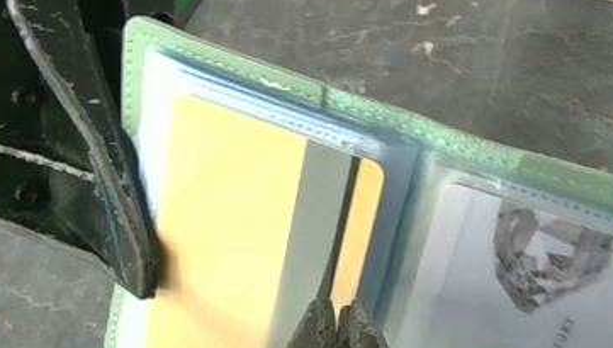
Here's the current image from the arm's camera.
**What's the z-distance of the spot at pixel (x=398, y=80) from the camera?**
around 37.5 cm

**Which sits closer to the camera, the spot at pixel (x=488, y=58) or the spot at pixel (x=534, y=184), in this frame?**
the spot at pixel (x=534, y=184)

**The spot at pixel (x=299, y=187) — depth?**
around 16.1 cm

